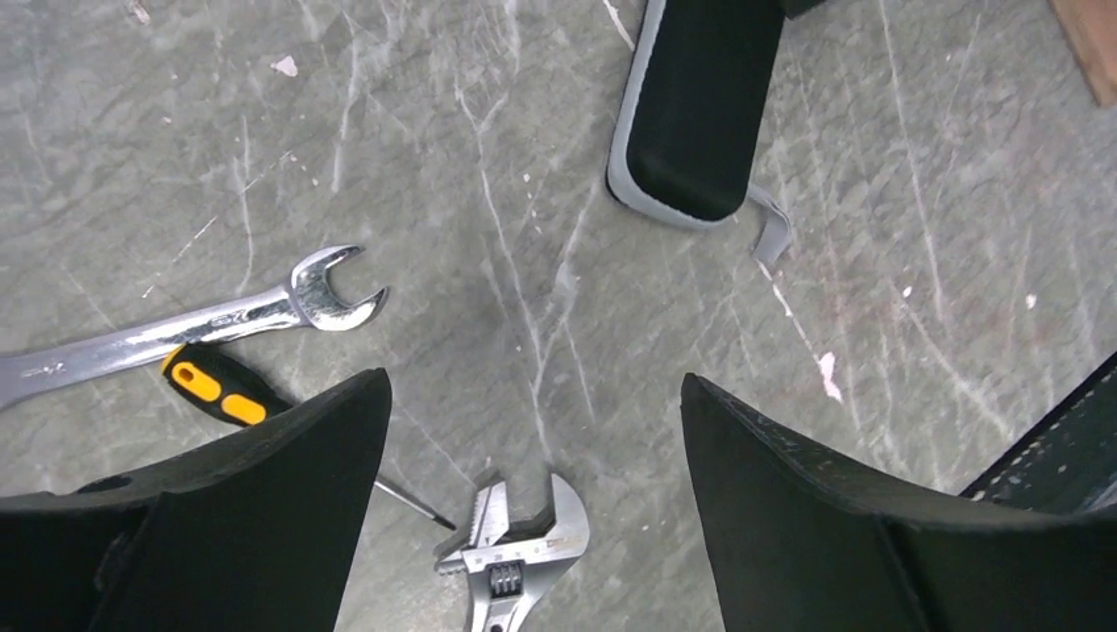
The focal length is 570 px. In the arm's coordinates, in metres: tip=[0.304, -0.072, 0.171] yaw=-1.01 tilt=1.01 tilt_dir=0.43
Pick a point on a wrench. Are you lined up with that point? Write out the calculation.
Wrench: at (509, 561)
Spot straight below the gripper: (481, 382)
Offset right in the picture ≈ 0.015 m
Offset up in the picture ≈ -0.090 m
Picture right, in the arm's axes = (cos(yaw), sin(yaw)) = (cos(-1.01), sin(-1.01)) = (0.532, -0.847)
Picture up, in the arm's axes = (-sin(yaw), cos(yaw)) = (0.847, 0.532)
Move = offset right * picture right + offset up * picture up = 0.015 * (0.532, -0.847) + (-0.090) * (0.847, 0.532) = (-0.068, -0.061) m
Goal = tip + move = (0.304, -0.072) + (-0.068, -0.061) = (0.236, -0.133) m
Distance to move = sqrt((-0.068)^2 + (-0.061)^2) = 0.091 m
Lined up (within 0.02 m)? 0.091 >= 0.02, so no
